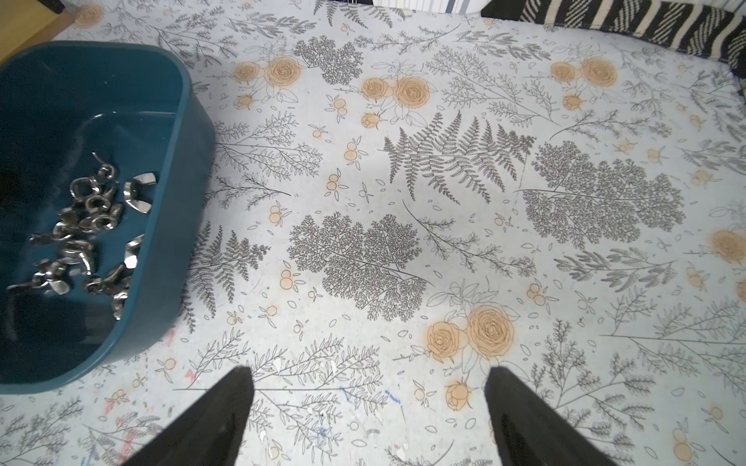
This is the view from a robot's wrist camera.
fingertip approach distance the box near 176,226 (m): 0.12
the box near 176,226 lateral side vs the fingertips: left
